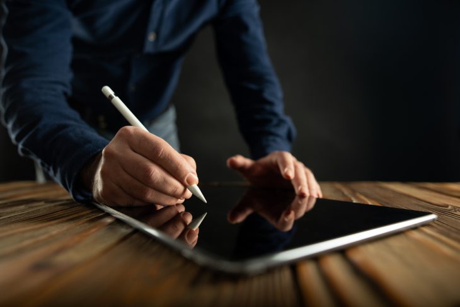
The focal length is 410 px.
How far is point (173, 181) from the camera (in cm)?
38.8
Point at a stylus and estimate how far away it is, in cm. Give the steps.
Position in the image: (140, 125)
Endpoints: (103, 86), (207, 202)
Span in the image = sqrt((207 - 103)**2 + (202 - 86)**2) = 156 px
True span ~ 16.3 cm
Depth = focal length * true span / span in the image = 410 * 16.3 / 156 = 42.8 cm
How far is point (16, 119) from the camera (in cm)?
49.0
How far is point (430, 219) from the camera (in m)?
0.342
